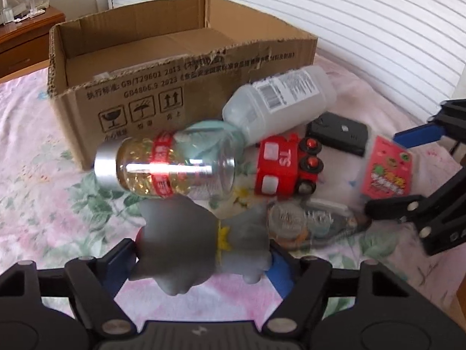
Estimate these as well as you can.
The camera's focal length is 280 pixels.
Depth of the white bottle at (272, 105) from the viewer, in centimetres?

about 19.7 centimetres

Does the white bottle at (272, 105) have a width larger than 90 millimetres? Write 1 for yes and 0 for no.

0

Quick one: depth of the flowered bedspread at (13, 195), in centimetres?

about 20.8 centimetres

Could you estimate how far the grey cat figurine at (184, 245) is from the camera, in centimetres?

about 12.6 centimetres

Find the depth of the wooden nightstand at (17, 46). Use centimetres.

about 83.0 centimetres

